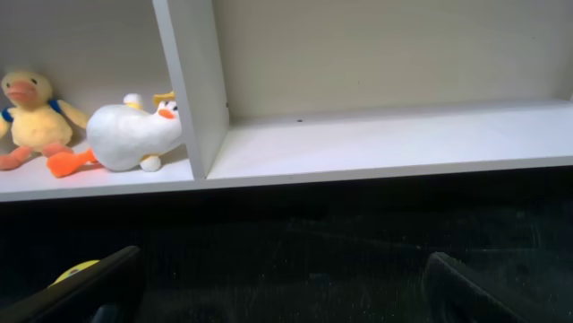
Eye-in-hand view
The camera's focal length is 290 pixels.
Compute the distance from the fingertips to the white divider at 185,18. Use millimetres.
272
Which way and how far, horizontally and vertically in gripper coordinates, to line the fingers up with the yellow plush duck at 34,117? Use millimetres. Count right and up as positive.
(-332, -52)
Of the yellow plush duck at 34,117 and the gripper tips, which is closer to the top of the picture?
the yellow plush duck at 34,117
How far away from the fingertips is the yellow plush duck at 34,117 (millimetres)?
440
